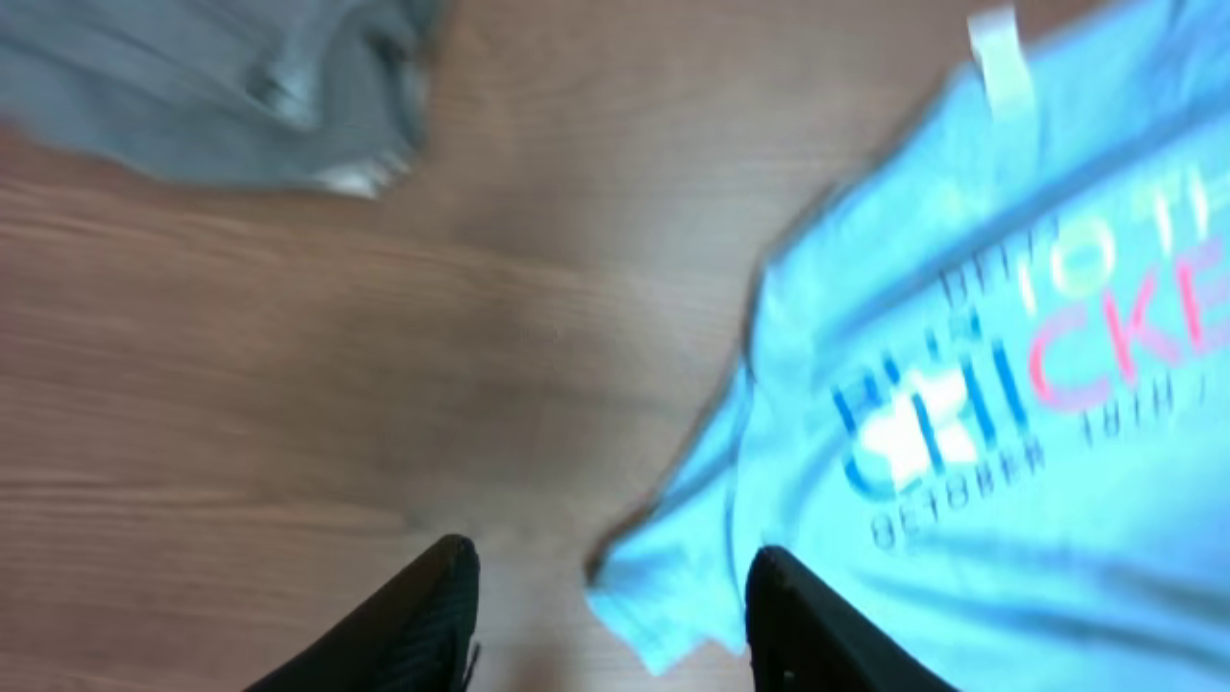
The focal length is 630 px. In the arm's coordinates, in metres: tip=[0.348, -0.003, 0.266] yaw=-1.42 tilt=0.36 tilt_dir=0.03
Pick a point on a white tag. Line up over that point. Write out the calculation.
White tag: at (984, 39)
Going straight down, the gripper lands at: (594, 357)
Offset right in the picture ≈ 0.221 m
Offset up in the picture ≈ 0.185 m
Picture right, in the arm's axes = (cos(yaw), sin(yaw)) = (cos(-1.42), sin(-1.42)) = (0.150, -0.989)
Picture up, in the arm's axes = (-sin(yaw), cos(yaw)) = (0.989, 0.150)
Move = offset right × picture right + offset up × picture up = 0.221 × (0.150, -0.989) + 0.185 × (0.989, 0.150) = (0.216, -0.191) m
New position = tip + move = (0.348, -0.003) + (0.216, -0.191) = (0.564, -0.194) m
Distance to move = √(0.216² + (-0.191)²) = 0.288 m
Already lined up (within 0.02 m)? 0.288 ≥ 0.02, so no
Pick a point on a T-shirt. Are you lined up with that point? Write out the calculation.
T-shirt: at (963, 439)
Going straight down, the gripper lands at: (594, 357)
Offset right in the picture ≈ 0.227 m
Offset up in the picture ≈ -0.049 m
Picture right, in the arm's axes = (cos(yaw), sin(yaw)) = (cos(-1.42), sin(-1.42)) = (0.150, -0.989)
Picture up, in the arm's axes = (-sin(yaw), cos(yaw)) = (0.989, 0.150)
Move = offset right × picture right + offset up × picture up = 0.227 × (0.150, -0.989) + (-0.049) × (0.989, 0.150) = (-0.014, -0.232) m
New position = tip + move = (0.348, -0.003) + (-0.014, -0.232) = (0.334, -0.235) m
Distance to move = √((-0.014)² + (-0.232)²) = 0.232 m
Lined up (within 0.02 m)? 0.232 ≥ 0.02, so no
